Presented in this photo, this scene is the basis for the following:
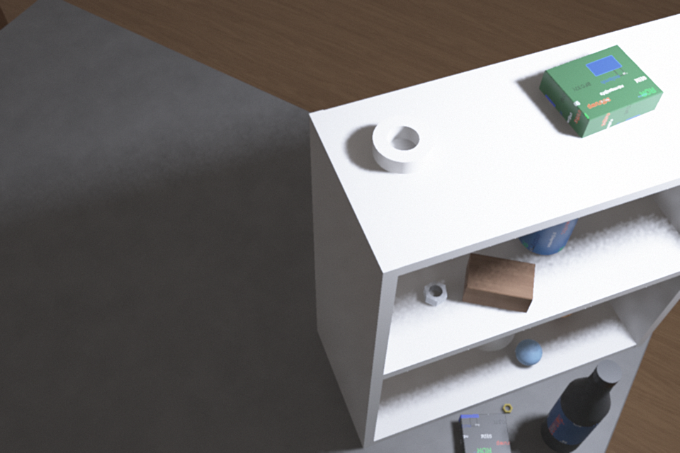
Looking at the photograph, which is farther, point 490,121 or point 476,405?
point 476,405

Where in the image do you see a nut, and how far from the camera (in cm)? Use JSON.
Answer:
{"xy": [438, 288], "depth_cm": 93.0}

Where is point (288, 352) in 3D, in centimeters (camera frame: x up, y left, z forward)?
(-19.7, 8.0, 116.9)

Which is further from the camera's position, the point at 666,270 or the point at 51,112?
the point at 51,112

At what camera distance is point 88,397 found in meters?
1.126

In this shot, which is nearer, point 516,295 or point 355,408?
point 516,295

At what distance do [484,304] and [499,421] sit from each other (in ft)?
0.825

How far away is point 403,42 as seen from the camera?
255.6 centimetres

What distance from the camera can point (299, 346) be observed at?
3.857 ft

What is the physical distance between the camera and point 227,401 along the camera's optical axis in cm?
112.5

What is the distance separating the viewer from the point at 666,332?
6.422 ft

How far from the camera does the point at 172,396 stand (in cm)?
112.9

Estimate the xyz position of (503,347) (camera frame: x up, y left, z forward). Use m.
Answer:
(-0.186, -0.252, 1.157)

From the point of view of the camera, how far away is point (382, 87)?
243.7 centimetres

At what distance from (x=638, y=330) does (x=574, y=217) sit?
1.700ft

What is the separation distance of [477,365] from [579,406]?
0.673 ft

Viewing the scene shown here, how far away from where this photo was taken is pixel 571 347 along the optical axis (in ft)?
3.811

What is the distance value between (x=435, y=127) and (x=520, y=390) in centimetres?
54.4
